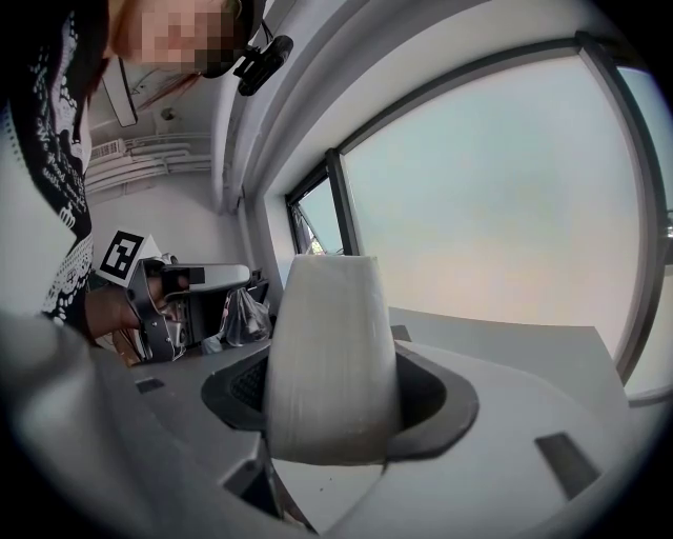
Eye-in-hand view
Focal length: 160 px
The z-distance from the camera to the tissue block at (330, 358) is 7 centimeters.
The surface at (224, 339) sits 130 centimeters from the camera.
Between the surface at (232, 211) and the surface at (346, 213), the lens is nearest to the surface at (346, 213).
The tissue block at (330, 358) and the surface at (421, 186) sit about 90 centimeters from each other.
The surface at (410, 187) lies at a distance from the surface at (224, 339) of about 198 centimeters.
